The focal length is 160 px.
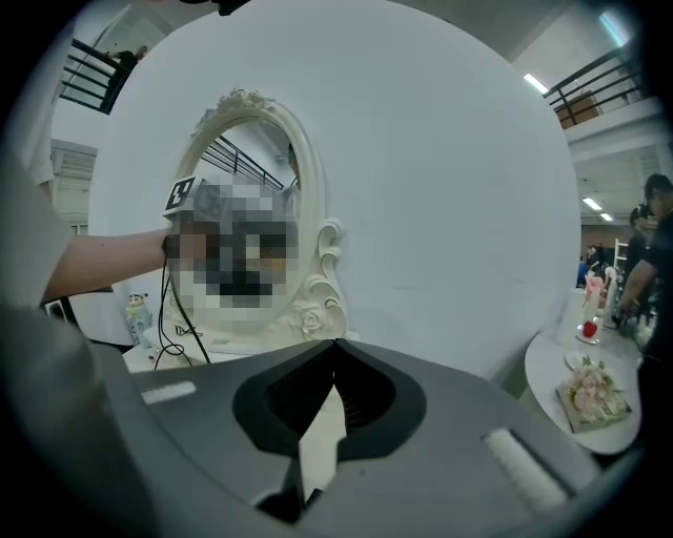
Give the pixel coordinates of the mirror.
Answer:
(306,209)

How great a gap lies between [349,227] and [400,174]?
0.571 ft

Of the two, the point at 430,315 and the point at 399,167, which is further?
the point at 430,315

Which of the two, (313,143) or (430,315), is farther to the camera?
(430,315)

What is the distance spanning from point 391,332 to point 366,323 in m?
0.08

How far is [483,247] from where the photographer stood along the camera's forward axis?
34.8 cm

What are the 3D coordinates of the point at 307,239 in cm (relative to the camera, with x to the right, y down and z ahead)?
(-6.5, -5.9, 34.4)

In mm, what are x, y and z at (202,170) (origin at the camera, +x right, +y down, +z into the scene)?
(-2727, -1930, 2362)

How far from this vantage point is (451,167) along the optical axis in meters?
0.32

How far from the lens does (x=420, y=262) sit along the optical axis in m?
0.36

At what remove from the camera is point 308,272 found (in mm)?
360

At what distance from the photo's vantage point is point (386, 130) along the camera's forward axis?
30.9 cm

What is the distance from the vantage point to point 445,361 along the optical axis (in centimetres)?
41.4

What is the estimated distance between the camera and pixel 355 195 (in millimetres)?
340

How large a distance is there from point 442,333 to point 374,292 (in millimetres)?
252

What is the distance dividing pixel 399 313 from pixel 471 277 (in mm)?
232

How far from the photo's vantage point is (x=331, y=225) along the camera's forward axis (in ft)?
1.09
